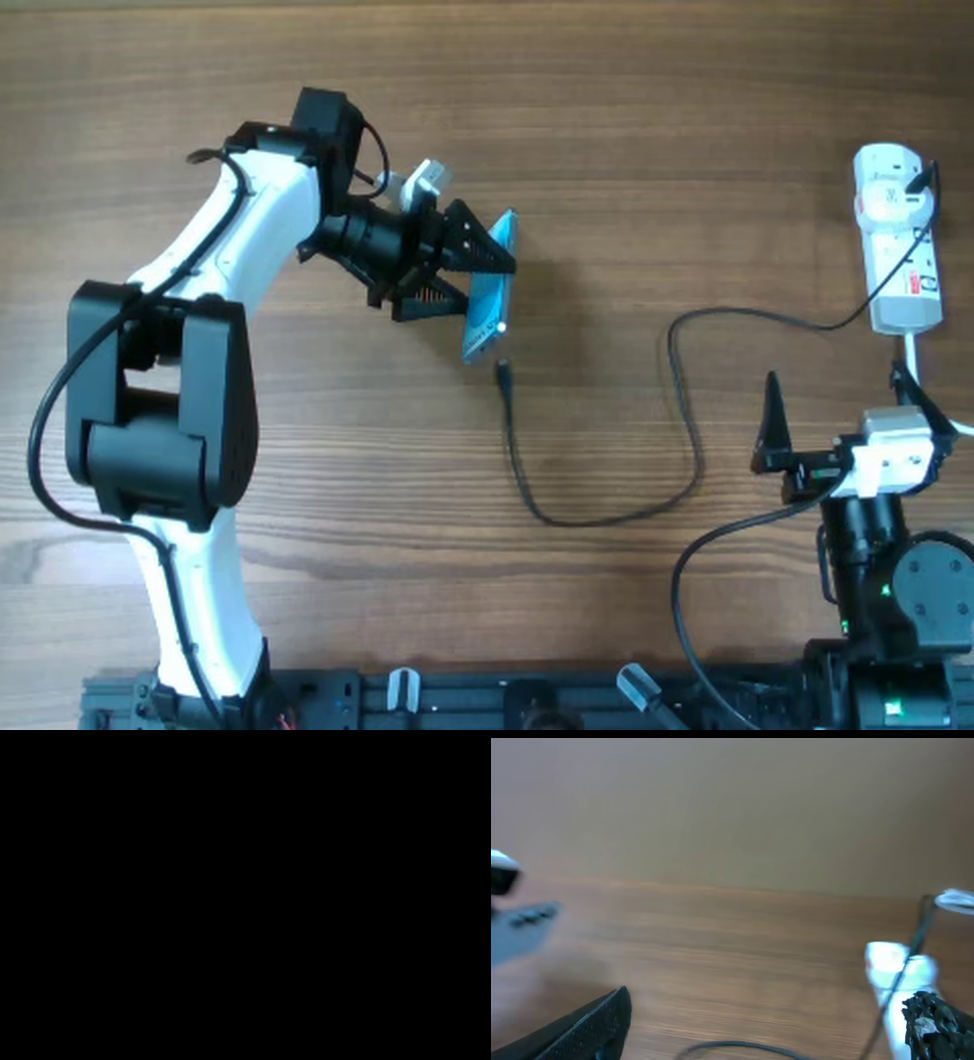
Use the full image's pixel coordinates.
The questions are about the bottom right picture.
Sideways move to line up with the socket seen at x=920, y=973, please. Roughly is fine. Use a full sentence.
The sideways correction needed to align the end effector with the socket seen at x=920, y=973 is 17 cm right.

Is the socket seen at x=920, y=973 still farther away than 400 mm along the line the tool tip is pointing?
no

